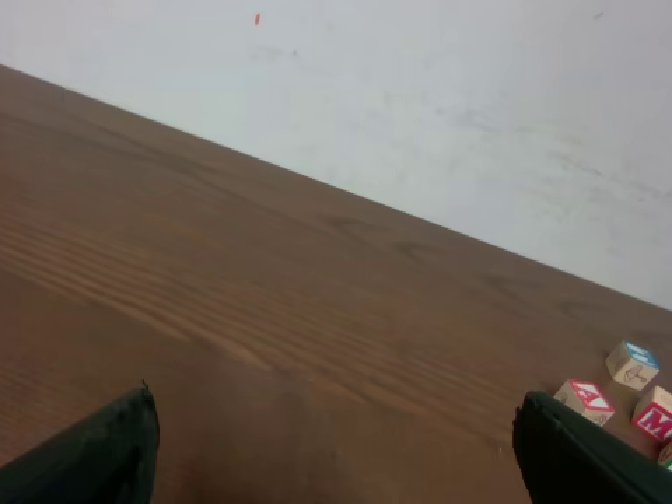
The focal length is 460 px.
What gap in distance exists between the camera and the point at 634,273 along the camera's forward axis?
1.986 feet

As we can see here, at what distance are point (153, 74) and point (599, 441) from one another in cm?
62.7

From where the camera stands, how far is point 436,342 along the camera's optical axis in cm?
40.4

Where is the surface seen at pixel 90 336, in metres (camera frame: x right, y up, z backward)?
(-0.159, -0.055, -0.294)

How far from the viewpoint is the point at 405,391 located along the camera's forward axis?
1.125 feet

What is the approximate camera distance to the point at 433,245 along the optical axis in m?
0.559

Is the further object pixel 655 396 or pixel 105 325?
pixel 655 396

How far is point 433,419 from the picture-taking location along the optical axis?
12.96 inches

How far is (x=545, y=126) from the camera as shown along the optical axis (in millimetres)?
536

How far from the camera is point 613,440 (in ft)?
0.232

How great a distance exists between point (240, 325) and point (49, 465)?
0.286 metres

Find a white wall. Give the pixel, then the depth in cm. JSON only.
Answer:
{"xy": [448, 97], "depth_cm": 53.6}

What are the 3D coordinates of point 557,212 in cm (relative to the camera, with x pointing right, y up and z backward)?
(28.6, 5.1, -58.1)

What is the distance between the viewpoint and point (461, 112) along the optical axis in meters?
0.543

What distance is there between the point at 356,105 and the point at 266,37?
0.131 metres

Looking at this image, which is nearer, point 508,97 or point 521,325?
point 521,325

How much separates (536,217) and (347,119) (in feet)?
0.904
